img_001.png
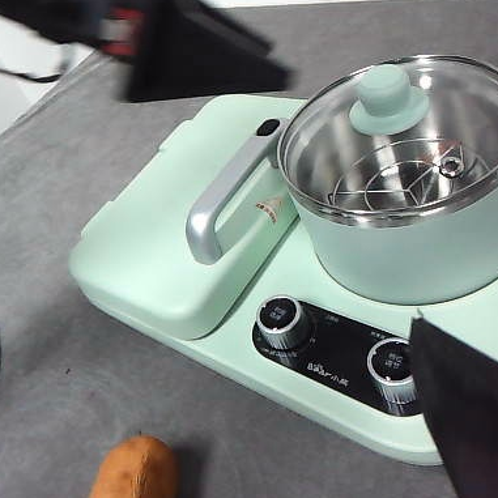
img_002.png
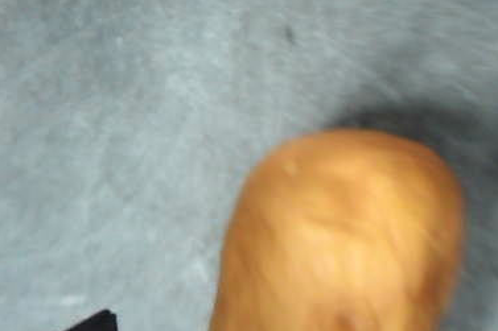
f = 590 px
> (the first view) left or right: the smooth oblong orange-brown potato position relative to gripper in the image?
Left.
